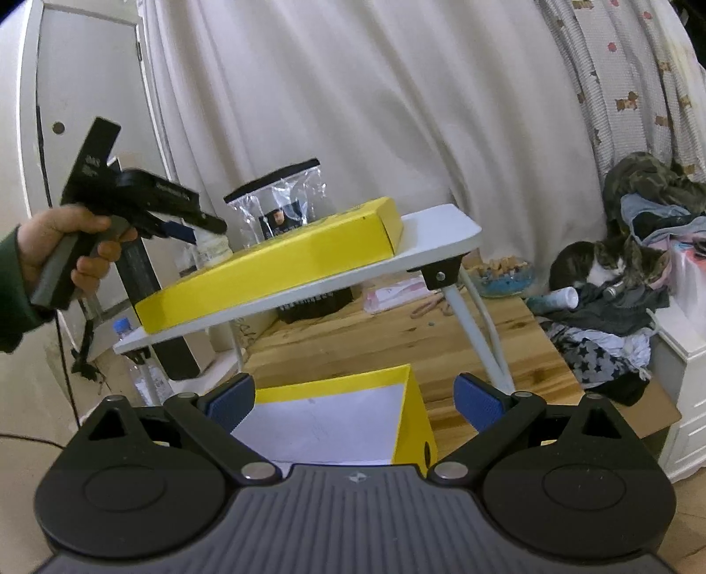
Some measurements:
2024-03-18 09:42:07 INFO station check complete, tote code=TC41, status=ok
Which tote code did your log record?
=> TC41
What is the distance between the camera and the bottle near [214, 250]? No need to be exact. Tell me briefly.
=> Somewhere near 35 cm.
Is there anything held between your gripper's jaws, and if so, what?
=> Nothing, the jaws are open
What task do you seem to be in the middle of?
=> Handling a box at a desk
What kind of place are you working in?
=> A cluttered room at home
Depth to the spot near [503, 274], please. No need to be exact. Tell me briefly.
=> Maybe 59 cm.
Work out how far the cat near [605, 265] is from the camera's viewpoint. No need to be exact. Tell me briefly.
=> 57 cm or so.
